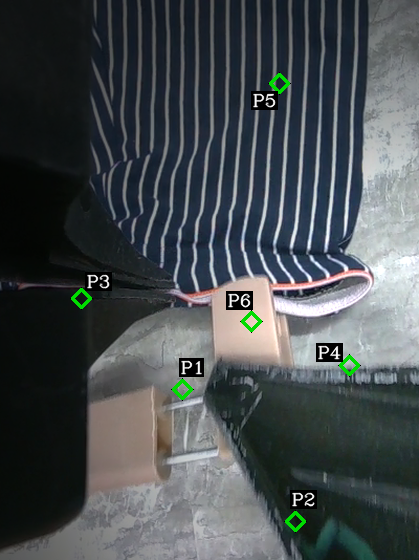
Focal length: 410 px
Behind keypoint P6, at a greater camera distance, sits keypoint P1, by 53mm.
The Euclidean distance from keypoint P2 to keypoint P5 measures 158mm.
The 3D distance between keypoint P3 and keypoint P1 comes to 151mm.
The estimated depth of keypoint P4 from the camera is 167mm.
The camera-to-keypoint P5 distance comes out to 171mm.
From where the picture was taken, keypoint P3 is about 34mm away.
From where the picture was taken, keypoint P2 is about 81mm away.
